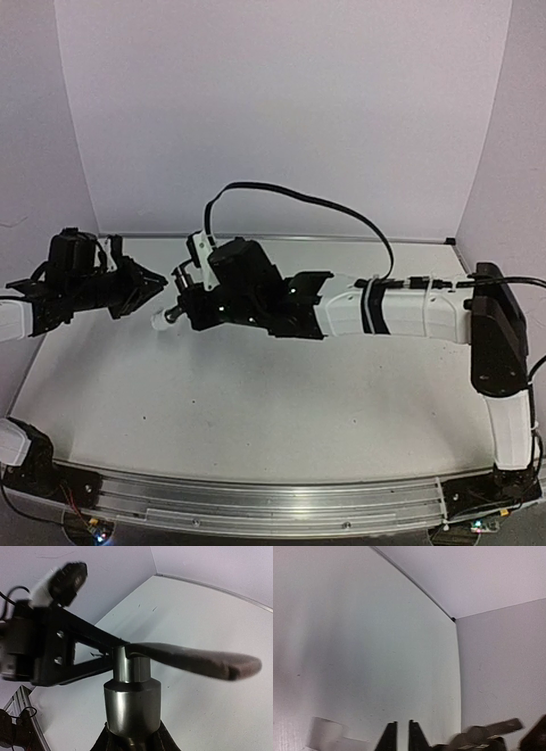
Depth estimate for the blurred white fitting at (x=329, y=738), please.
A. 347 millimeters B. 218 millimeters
B
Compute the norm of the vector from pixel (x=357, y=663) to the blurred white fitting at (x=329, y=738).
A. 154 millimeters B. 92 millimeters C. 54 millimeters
A
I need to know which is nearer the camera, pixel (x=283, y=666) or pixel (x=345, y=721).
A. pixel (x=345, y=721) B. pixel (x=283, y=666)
B
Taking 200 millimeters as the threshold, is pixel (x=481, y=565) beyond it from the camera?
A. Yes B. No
A
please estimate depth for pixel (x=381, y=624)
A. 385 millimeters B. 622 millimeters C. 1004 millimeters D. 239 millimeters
A
